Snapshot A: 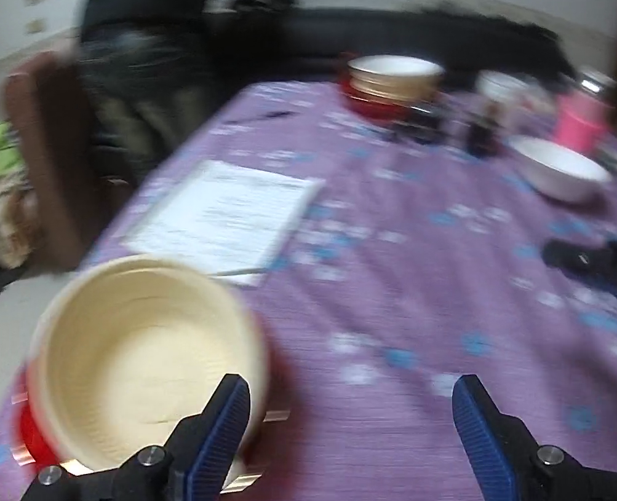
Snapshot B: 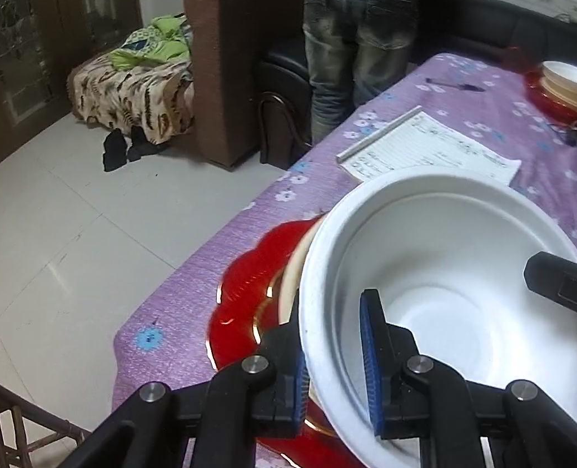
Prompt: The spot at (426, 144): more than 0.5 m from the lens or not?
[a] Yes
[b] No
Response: b

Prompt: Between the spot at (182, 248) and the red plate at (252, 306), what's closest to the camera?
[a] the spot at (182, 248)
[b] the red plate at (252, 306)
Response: b

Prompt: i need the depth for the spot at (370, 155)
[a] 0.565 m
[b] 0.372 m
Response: b

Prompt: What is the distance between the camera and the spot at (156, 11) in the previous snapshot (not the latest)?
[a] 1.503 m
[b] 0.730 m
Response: b

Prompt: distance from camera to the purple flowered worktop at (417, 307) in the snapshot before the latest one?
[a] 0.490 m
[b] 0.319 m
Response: b

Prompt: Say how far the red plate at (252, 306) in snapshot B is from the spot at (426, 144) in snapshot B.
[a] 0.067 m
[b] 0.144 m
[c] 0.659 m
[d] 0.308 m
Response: d

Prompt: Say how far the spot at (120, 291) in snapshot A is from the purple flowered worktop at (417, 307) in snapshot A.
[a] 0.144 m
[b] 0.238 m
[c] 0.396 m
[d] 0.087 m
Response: b

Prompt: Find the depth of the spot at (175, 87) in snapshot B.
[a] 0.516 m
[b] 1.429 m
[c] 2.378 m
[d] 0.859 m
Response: b

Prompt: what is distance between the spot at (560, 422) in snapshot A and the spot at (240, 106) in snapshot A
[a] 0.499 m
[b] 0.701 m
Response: b

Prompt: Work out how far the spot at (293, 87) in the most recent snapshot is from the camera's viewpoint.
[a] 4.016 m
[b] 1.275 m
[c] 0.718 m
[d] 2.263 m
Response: b

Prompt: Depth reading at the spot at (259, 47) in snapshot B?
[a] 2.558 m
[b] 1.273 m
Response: b

